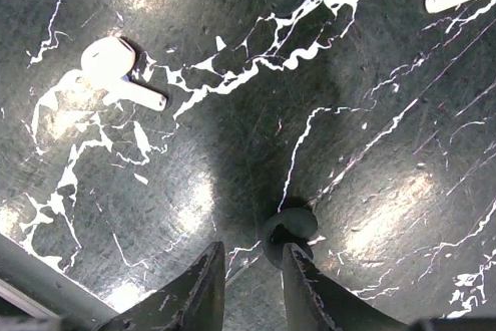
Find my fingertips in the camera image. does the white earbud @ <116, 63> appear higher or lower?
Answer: higher
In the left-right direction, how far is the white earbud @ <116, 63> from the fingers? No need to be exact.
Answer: left: 2 in
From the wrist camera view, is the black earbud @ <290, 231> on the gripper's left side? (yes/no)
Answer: no
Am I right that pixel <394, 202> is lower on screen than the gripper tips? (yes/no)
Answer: no
